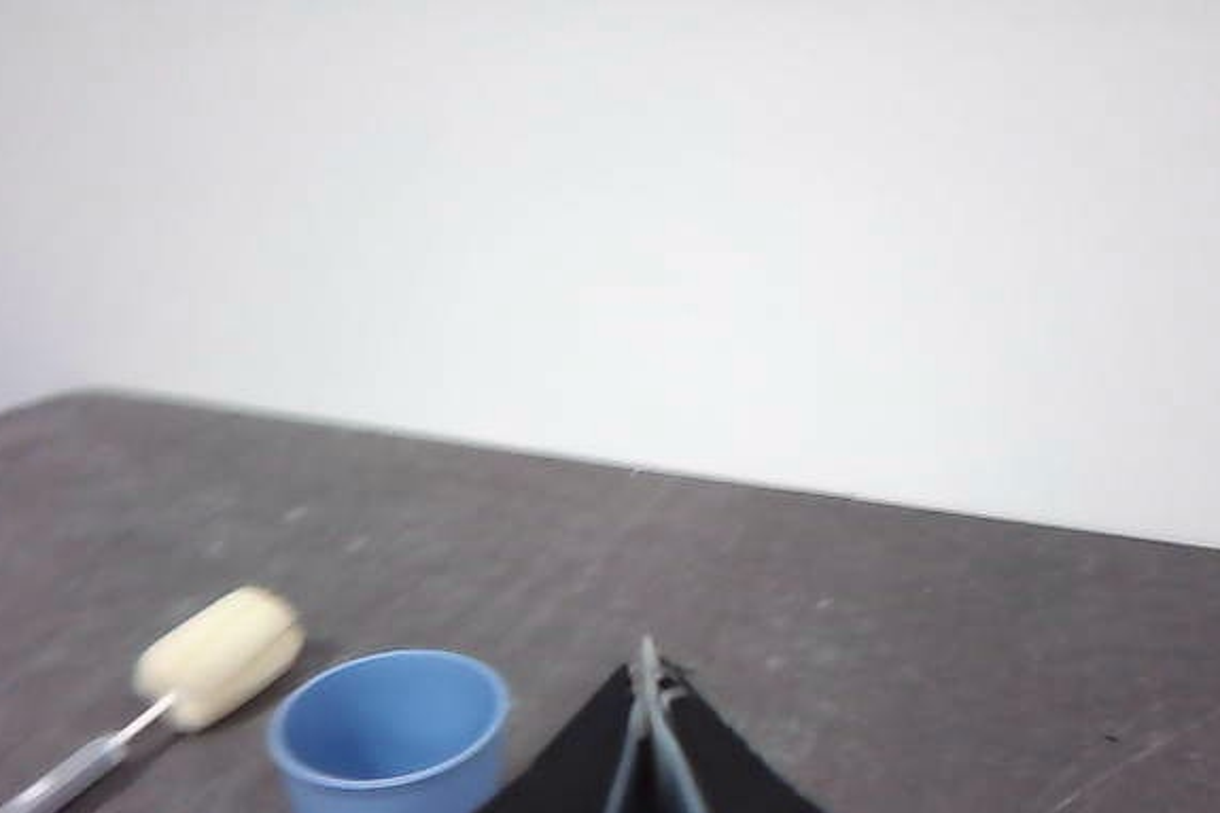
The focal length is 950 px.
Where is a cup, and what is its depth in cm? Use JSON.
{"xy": [387, 752], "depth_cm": 37.6}
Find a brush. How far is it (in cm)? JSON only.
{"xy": [228, 659], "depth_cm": 50.2}
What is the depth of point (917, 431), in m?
0.75
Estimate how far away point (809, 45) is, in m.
0.66
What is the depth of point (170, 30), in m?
0.80
